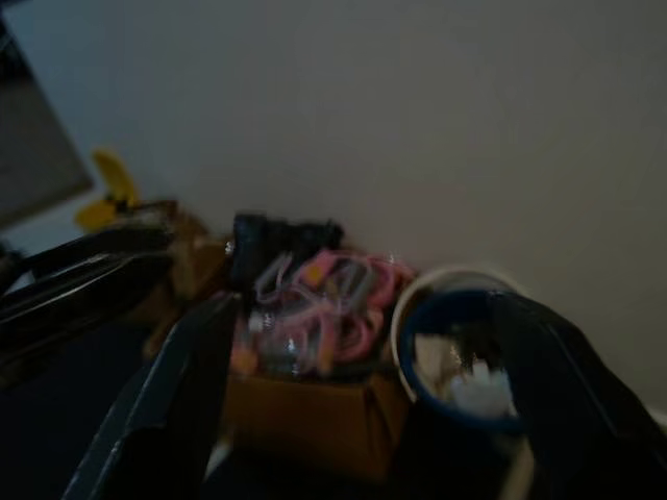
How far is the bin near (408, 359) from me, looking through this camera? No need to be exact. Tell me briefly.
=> Somewhere near 70 cm.
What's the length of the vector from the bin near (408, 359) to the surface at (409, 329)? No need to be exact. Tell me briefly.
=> approx 6 cm
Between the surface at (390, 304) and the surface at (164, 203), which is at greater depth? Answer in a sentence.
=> That's the surface at (164, 203).
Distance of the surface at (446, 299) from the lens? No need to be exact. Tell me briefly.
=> Close to 79 cm.
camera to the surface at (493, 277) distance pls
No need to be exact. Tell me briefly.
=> 79 cm, roughly.
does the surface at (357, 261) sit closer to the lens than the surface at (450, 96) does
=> No
